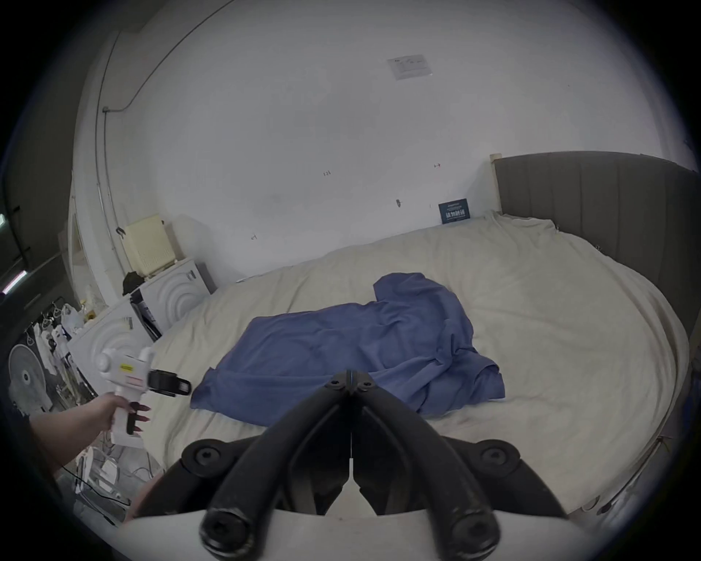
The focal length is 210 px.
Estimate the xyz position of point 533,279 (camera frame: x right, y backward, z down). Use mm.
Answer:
(433, -364, -2)

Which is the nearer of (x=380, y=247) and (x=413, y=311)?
(x=413, y=311)

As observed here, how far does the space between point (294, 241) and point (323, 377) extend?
1.085 meters

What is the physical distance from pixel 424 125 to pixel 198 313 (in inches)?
65.29

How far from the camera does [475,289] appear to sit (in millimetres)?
438

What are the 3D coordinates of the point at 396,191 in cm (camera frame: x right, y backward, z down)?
(25.6, -107.4, -49.8)

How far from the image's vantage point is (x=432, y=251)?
73.2 centimetres

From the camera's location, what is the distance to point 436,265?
0.623m

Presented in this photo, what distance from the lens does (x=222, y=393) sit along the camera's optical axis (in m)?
0.370

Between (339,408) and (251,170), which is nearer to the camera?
(339,408)

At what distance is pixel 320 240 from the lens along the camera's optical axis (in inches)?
50.02

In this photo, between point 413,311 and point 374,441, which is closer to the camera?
point 374,441

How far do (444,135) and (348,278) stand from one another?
953mm

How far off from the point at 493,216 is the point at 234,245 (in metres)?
1.647

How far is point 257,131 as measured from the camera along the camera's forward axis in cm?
100.7

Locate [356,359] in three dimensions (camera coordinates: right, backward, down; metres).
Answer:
(0.012, -0.375, 0.148)

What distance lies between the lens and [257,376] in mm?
405

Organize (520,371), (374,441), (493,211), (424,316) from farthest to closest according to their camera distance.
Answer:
(493,211), (424,316), (520,371), (374,441)

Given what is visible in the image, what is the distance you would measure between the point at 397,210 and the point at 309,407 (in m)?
1.176

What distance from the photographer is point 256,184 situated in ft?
3.839

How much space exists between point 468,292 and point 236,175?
4.841ft

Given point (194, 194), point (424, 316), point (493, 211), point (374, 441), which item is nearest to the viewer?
point (374, 441)

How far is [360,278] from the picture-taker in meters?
0.724
